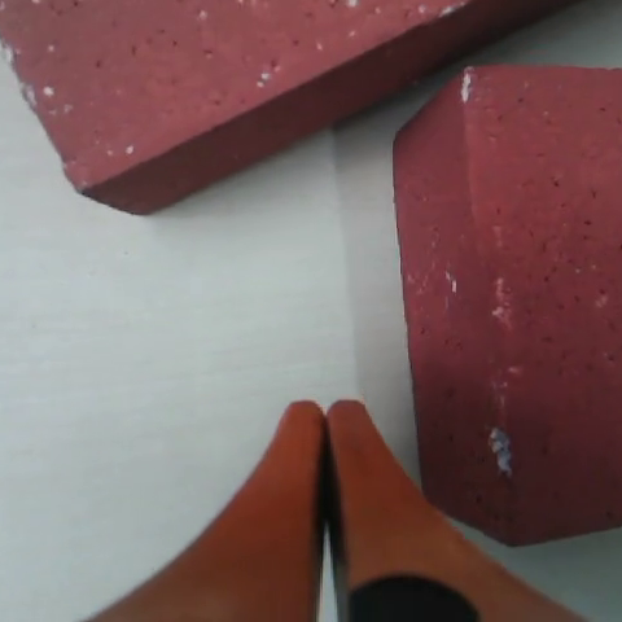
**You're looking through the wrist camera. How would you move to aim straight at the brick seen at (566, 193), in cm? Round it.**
right by 6cm and up by 4cm

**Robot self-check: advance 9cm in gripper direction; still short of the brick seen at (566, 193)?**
no

